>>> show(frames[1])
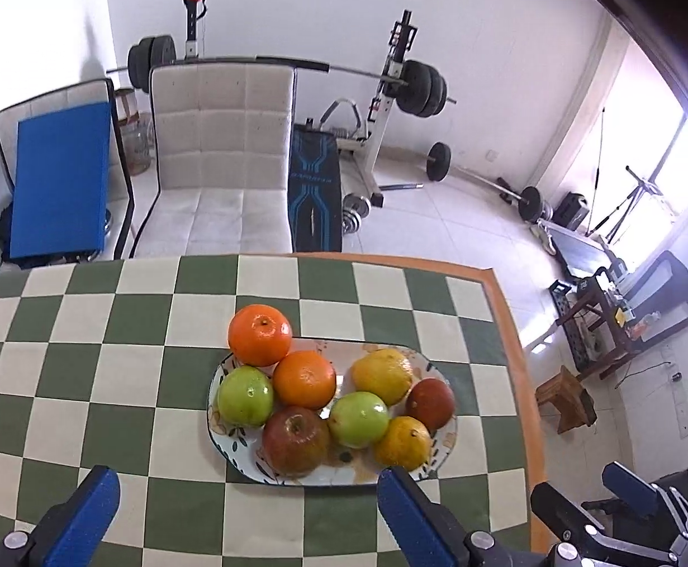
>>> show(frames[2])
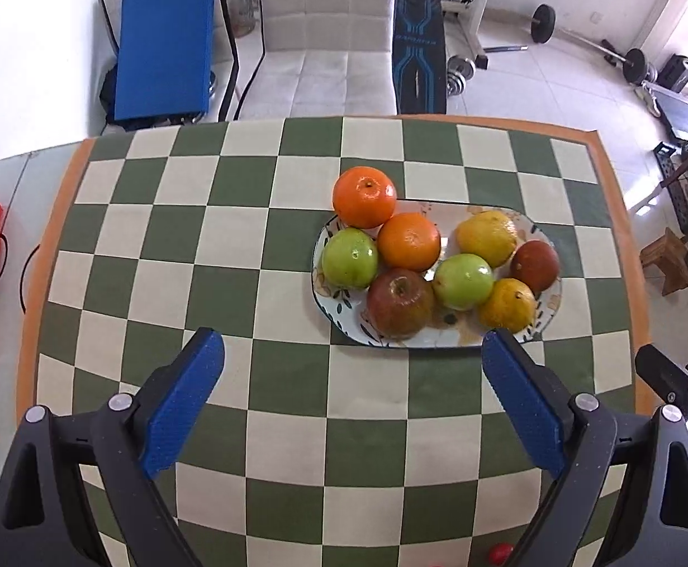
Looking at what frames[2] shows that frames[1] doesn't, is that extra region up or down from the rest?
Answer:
Down
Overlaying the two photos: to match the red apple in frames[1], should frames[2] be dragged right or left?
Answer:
Left
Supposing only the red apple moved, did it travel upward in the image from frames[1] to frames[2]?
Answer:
Yes
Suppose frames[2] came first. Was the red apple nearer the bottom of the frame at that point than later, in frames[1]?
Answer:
No
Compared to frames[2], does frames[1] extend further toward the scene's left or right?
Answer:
Right
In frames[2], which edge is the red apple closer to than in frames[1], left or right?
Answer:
Right
